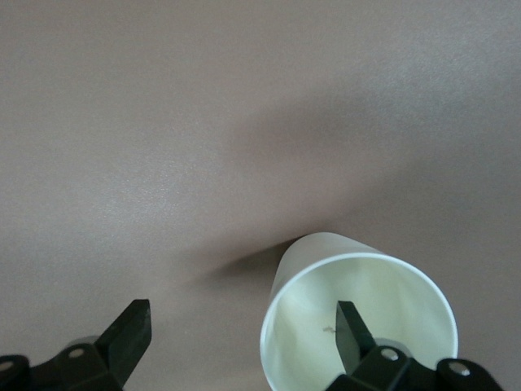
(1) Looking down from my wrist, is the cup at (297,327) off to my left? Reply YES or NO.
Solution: NO
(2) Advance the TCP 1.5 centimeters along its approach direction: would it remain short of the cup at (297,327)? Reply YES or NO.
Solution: YES
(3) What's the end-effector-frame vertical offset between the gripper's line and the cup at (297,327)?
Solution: 1.8 centimeters down
